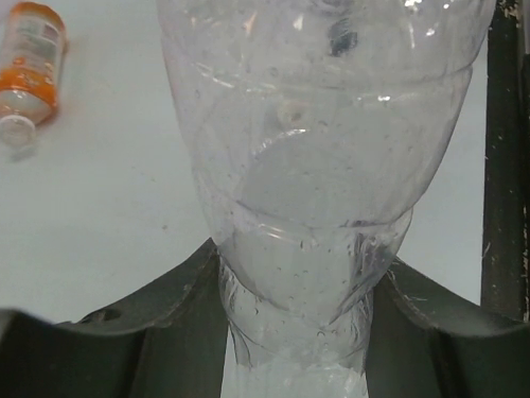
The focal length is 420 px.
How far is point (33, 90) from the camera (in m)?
0.434
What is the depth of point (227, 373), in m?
0.270
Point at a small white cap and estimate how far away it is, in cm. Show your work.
Location: (16, 128)
Edge pixels: (17, 115), (17, 148)
Span in the image = 148 - 115 = 33 px
Actual span: about 3.5 cm
Distance = focal length * actual span / span in the image = 420 * 3.5 / 33 = 44.5 cm
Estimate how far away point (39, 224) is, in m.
0.379
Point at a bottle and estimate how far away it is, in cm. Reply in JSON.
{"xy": [23, 81], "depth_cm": 43.1}
